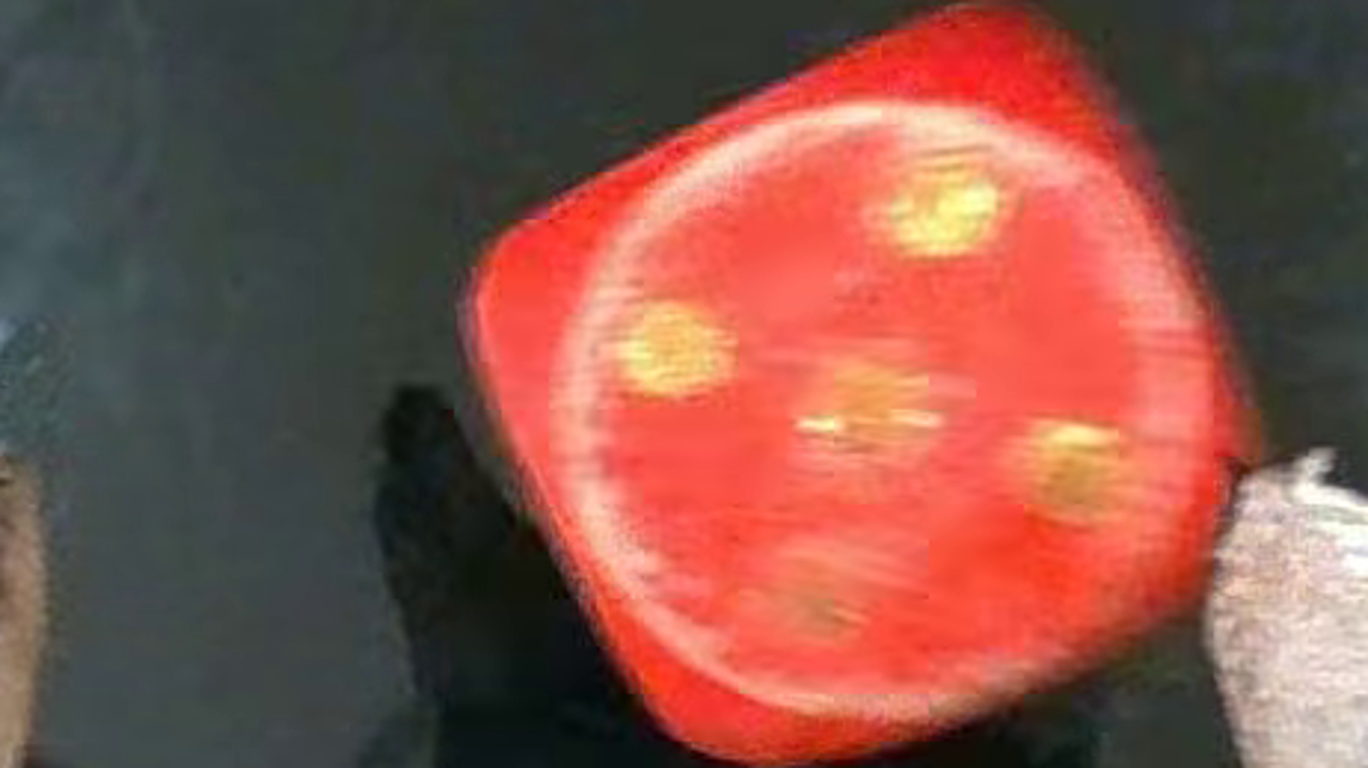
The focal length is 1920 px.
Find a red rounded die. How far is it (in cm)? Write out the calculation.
Location: (867, 386)
Opposite edges: (720, 114), (1025, 694)
Span in the image = √((1025 − 720)² + (694 − 114)²) = 655 px
Physical span ≈ 5.0 cm
Distance = focal length × physical span / span in the image = 1920 × 5.0 / 655 = 14.7 cm
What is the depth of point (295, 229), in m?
0.201
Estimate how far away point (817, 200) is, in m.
0.144
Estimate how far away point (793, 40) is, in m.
0.189
